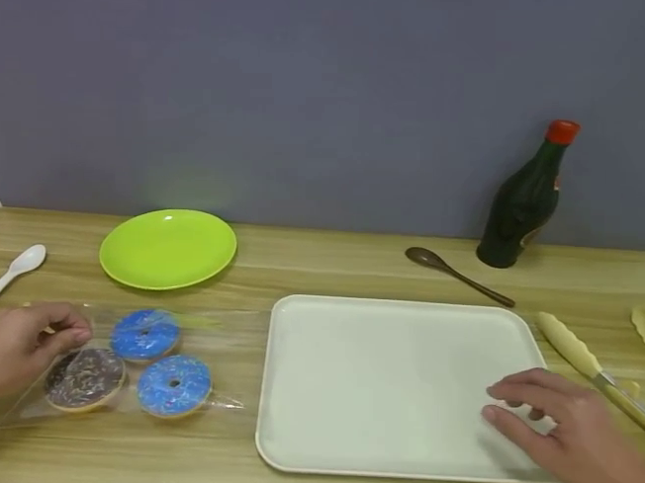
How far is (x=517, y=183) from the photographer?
57.1 cm

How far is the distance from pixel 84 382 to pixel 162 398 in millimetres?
79

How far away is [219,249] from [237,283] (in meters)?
0.056

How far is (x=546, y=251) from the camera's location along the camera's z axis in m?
0.684

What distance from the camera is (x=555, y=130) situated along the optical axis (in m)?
0.518

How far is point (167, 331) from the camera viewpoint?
1.512 feet

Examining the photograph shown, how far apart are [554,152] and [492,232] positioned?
0.140 m

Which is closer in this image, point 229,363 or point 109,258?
point 229,363

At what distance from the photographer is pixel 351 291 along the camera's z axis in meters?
0.563

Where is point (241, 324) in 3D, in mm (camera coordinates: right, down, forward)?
(-93, 105, 504)

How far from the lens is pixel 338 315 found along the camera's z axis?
519mm

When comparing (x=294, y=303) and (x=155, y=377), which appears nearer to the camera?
(x=155, y=377)

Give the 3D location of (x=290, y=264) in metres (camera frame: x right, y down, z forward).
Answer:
(-0.044, 0.034, 0.598)

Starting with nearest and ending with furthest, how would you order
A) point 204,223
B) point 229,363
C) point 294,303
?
point 229,363 → point 294,303 → point 204,223

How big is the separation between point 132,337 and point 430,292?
0.359 meters

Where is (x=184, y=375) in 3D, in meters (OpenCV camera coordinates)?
(-0.133, 0.144, 0.426)

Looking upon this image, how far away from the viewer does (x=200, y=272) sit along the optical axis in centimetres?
55.5

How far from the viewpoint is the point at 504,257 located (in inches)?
24.99

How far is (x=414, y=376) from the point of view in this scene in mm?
472

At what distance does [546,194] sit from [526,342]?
0.203m

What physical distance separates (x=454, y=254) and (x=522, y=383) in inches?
11.15

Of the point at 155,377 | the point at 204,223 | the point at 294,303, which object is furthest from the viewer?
the point at 204,223
